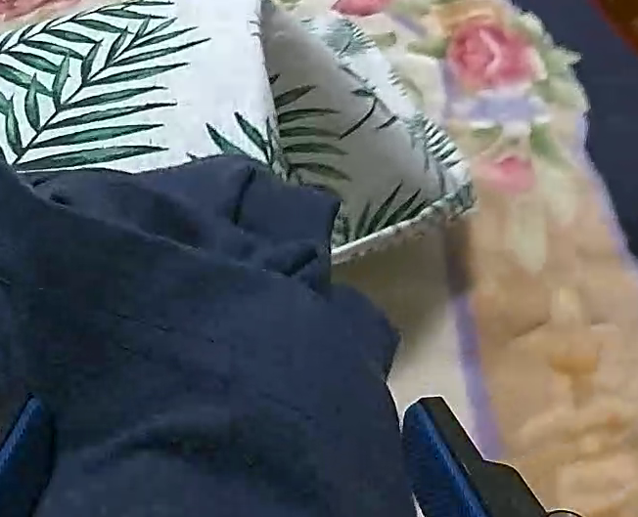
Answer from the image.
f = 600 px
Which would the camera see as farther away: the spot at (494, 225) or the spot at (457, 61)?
the spot at (457, 61)
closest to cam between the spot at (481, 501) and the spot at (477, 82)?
the spot at (481, 501)
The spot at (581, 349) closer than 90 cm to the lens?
yes
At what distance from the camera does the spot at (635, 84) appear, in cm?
59.2 cm
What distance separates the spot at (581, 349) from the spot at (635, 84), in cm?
35.0 cm
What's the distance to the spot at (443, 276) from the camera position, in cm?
45.9 cm
